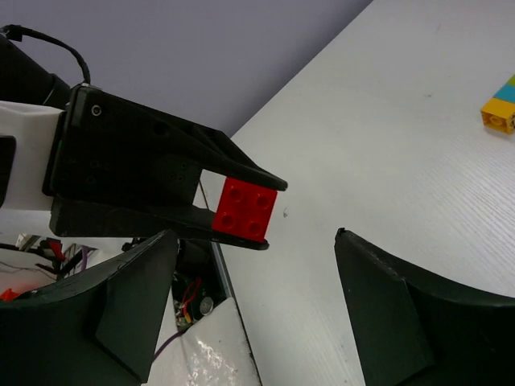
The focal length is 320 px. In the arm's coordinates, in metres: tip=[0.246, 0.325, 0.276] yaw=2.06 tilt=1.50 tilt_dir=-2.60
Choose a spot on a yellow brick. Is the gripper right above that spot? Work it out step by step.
Yellow brick: at (497, 112)
Going straight down, the gripper lands at: (415, 335)
Offset right in the image ≈ 0.153 m
Offset up in the image ≈ 0.204 m
Image right, in the arm's axes = (cos(yaw), sin(yaw)) = (cos(2.06), sin(2.06)) = (-0.470, 0.883)
Image up, in the arm's axes = (-sin(yaw), cos(yaw)) = (-0.883, -0.470)
Move = offset right * image right + offset up * image up = 0.153 * (-0.470, 0.883) + 0.204 * (-0.883, -0.470) = (-0.252, 0.039) m
Goal = tip + move = (0.246, 0.325) + (-0.252, 0.039) = (-0.006, 0.364) m
Distance to move = sqrt((-0.252)^2 + 0.039^2) = 0.255 m
Lined up (within 0.02 m)? 0.255 >= 0.02, so no
